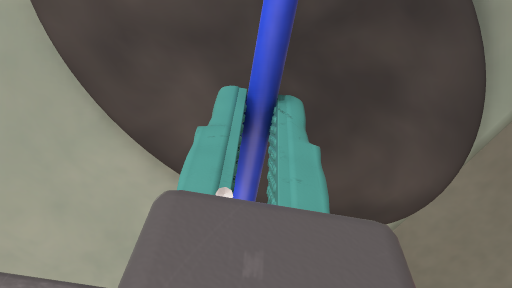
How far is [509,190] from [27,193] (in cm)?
130.3

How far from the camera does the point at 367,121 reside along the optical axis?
0.231 m

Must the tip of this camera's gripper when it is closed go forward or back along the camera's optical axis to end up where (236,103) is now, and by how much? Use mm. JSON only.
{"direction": "back", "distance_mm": 19}

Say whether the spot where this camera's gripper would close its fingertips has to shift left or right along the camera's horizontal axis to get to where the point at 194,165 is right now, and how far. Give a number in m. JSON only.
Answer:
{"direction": "left", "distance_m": 0.018}

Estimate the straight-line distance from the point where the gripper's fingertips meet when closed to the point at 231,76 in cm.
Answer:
5.8

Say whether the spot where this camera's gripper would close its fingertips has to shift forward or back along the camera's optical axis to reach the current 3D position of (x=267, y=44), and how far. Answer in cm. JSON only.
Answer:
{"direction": "back", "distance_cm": 2.6}

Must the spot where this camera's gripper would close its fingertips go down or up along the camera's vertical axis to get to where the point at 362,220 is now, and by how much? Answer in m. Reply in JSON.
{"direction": "down", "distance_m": 0.024}

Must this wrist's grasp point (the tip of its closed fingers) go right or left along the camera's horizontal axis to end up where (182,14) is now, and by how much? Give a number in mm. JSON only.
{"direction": "left", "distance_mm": 38}

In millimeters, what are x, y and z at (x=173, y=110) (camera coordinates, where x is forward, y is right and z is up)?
(234, -48, 19)

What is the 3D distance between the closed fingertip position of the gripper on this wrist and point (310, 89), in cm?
6.3

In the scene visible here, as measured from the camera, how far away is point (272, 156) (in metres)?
0.133

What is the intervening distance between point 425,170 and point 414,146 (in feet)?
0.069

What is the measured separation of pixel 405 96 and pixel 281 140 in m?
0.121

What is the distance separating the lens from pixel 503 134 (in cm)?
111.5

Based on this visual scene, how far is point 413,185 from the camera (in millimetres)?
257

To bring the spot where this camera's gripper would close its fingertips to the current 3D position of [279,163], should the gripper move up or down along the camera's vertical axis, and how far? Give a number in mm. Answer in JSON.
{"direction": "down", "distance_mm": 20}

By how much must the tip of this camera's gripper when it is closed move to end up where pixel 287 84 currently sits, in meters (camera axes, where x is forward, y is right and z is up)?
(0.052, 0.016, 0.018)

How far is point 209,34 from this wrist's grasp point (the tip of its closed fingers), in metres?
0.064

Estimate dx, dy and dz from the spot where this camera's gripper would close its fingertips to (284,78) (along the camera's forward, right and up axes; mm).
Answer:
(51, 14, 21)

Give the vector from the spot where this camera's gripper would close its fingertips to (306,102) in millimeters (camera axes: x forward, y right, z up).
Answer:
(58, 27, 9)
